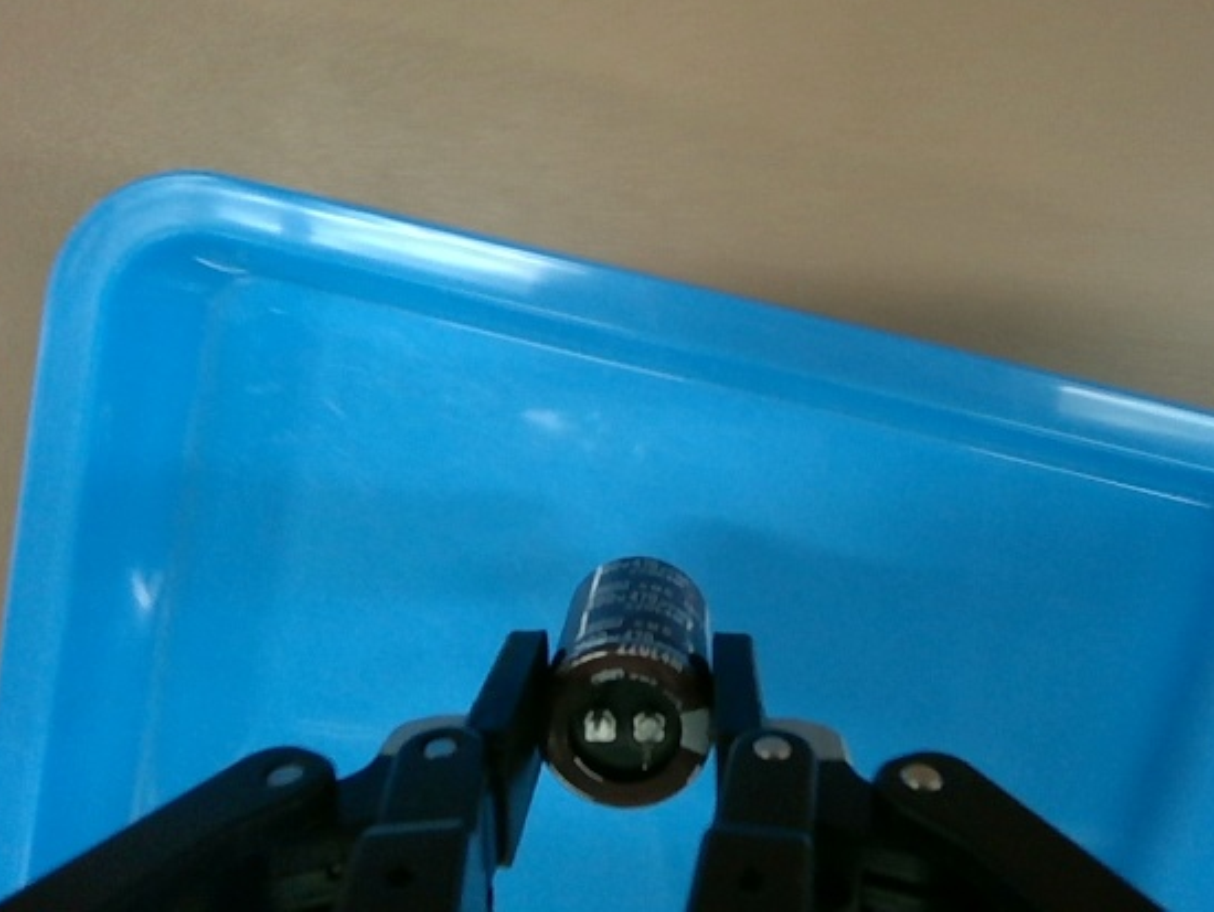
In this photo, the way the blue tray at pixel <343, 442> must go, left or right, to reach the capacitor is right.
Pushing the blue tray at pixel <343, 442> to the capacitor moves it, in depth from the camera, closer
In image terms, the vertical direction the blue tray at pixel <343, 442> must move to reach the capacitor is down.
